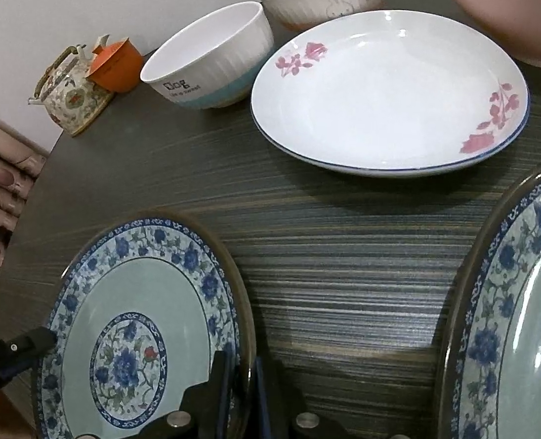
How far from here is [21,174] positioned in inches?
26.36

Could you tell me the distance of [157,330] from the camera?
15.4 cm

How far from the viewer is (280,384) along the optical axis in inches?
3.49

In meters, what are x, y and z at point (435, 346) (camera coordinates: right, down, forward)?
(0.065, 0.045, 0.098)

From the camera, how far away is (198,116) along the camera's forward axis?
249 millimetres

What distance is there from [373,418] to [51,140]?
95.5 cm

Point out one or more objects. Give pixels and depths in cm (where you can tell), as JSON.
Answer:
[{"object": "floral teapot", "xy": [73, 91], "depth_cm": 36.0}, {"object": "orange lidded cup", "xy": [115, 64], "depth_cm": 33.7}, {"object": "pink bowl", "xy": [523, 8]}]

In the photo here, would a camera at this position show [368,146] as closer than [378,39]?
Yes

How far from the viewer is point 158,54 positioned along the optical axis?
0.770 feet

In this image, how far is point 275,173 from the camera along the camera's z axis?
0.574 feet

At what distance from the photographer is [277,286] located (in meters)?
0.139

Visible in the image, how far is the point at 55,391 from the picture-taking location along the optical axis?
0.503 feet

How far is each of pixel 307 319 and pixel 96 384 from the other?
0.489 feet

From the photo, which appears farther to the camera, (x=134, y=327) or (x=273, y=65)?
(x=273, y=65)

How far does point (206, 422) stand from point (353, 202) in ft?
0.378

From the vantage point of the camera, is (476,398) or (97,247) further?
(97,247)

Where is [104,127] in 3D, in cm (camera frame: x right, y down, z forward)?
(-22.2, -13.8, 36.2)

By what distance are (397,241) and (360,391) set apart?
65mm
